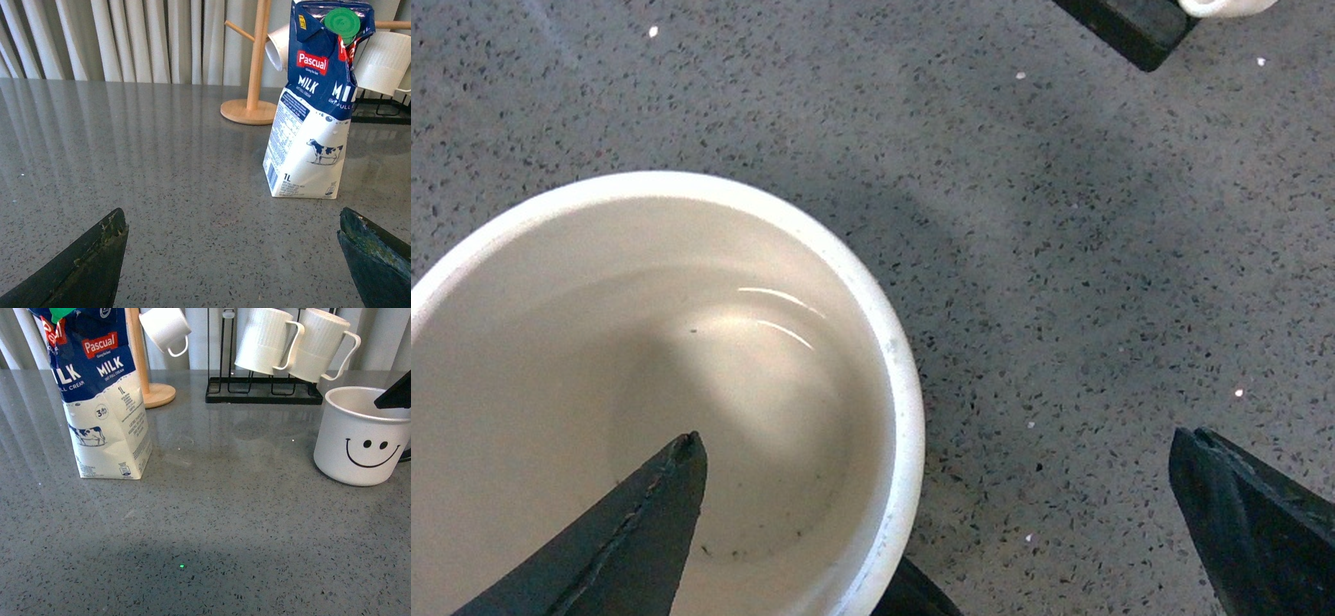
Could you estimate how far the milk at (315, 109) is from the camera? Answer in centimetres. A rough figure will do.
About 24 cm from the camera.
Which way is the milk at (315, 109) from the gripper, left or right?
Right, as far as I can tell.
